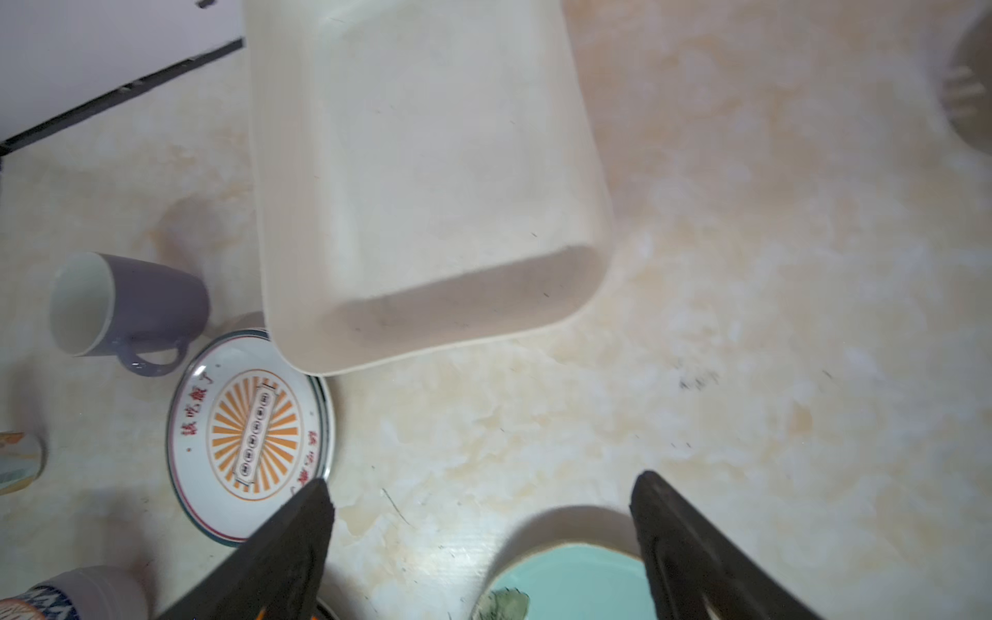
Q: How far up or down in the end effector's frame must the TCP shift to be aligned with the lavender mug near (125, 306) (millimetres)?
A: down by 57
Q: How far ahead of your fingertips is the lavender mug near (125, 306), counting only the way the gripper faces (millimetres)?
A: 210
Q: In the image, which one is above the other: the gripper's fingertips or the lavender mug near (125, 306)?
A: the lavender mug near (125, 306)
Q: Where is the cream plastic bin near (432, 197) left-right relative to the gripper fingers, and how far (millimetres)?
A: left by 44
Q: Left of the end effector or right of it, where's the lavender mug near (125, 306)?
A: left
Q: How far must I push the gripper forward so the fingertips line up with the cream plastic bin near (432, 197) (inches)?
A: 10.4
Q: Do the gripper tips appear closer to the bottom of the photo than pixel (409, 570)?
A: no
